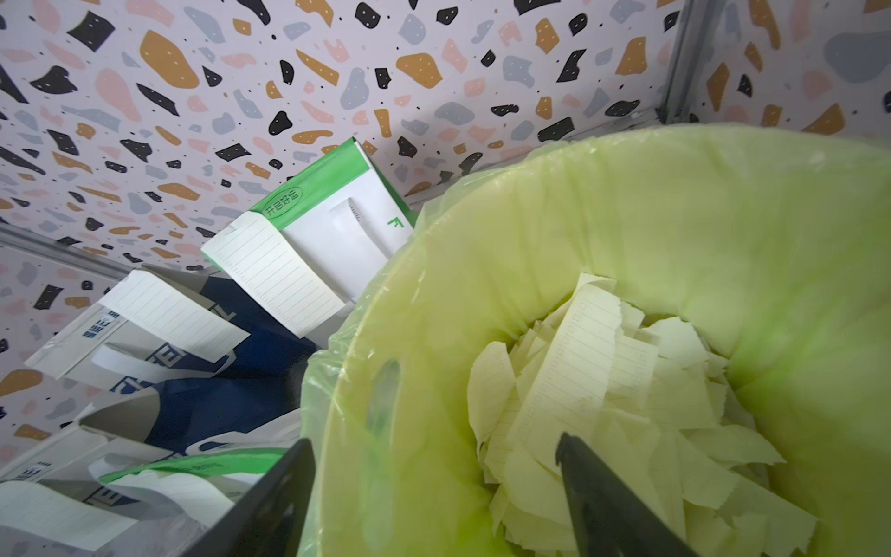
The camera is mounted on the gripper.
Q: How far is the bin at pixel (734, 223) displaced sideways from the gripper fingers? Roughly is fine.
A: Estimate: 14 cm to the right.
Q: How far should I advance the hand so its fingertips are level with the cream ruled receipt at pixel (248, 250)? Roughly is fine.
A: Around 24 cm to go.
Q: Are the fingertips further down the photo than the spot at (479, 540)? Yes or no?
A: No.
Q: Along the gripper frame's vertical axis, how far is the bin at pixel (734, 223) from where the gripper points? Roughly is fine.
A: It's 4 cm up in the gripper's frame.
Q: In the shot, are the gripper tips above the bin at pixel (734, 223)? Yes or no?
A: No.
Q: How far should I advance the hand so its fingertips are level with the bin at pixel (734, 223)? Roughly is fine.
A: 9 cm along the approach axis.
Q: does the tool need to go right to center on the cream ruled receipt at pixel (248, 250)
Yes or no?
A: No.
